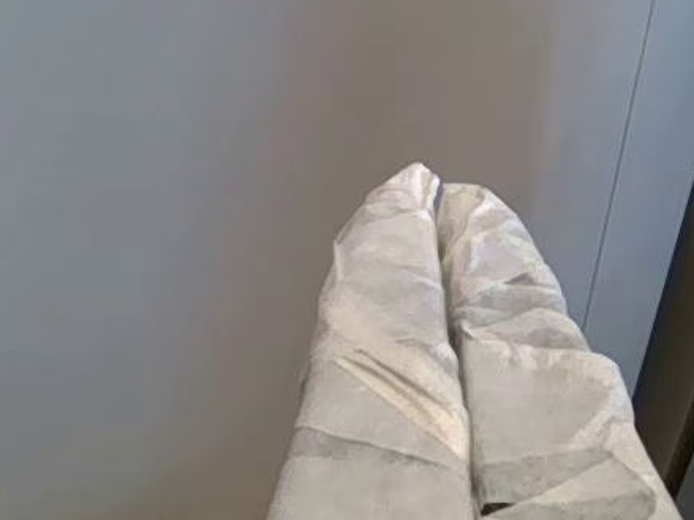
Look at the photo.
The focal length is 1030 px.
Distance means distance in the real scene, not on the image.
The distance of the spot at pixel (x=19, y=304) from the spot at pixel (x=538, y=82) is about 23.5 centimeters.
The distance of the spot at pixel (x=558, y=190) from the spot at pixel (x=258, y=26) is about 21.1 centimeters.
The distance of the spot at pixel (x=301, y=37) from the spot at pixel (x=369, y=21) is about 2.8 centimeters.
In camera coordinates, the spot at pixel (x=258, y=26) has a depth of 34.7 centimeters.
